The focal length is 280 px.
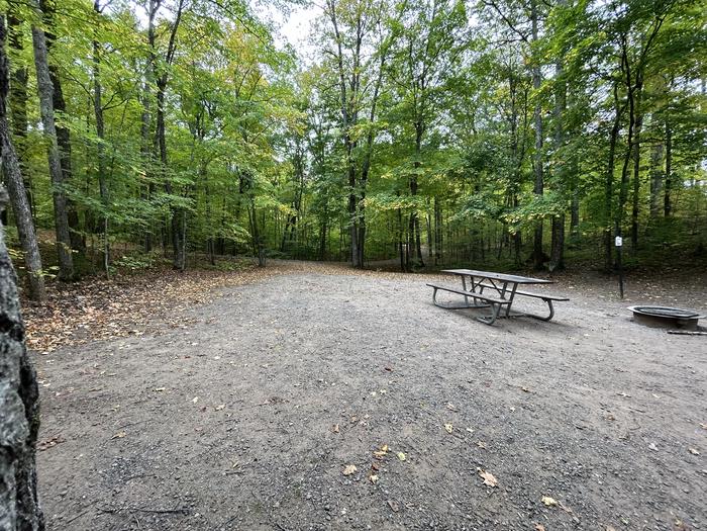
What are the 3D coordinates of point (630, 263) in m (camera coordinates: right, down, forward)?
(9.71, -0.07, 9.88)

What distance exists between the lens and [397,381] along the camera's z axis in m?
3.03

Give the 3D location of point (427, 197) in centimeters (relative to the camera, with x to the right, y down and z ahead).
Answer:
(333, -304, 1265)

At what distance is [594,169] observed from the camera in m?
8.88

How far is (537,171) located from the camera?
11.0m

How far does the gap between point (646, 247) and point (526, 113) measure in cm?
733

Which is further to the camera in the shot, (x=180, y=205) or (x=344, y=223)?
(x=344, y=223)

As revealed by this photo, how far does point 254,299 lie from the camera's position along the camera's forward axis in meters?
6.48

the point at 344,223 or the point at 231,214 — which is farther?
the point at 344,223

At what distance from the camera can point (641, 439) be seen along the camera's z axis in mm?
2268

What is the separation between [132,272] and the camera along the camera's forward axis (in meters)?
8.26

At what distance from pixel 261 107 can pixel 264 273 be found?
6080 millimetres

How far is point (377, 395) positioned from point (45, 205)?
11353 millimetres

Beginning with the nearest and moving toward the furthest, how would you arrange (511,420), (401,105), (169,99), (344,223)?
(511,420)
(169,99)
(401,105)
(344,223)

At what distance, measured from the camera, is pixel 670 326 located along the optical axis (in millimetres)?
4875

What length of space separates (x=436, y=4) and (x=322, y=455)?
16014mm

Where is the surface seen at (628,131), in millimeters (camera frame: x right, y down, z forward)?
(8015, -3883, 8211)

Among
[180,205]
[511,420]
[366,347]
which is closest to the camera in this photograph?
[511,420]

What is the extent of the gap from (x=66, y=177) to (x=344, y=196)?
10883 millimetres

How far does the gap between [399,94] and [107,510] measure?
15.4m

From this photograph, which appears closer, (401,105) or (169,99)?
(169,99)

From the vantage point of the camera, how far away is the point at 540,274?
34.8 ft

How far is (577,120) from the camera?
901cm
